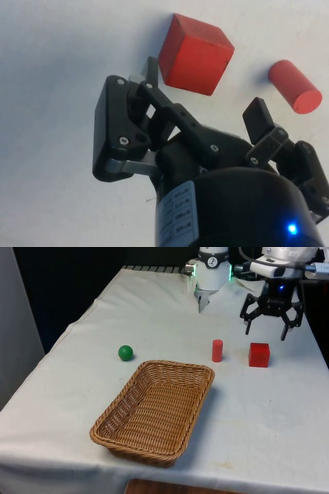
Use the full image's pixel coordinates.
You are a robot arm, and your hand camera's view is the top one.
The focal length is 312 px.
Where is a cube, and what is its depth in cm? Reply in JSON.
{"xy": [195, 54], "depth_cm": 26.7}
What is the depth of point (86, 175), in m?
0.411
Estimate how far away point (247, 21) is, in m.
0.309
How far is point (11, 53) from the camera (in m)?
0.296
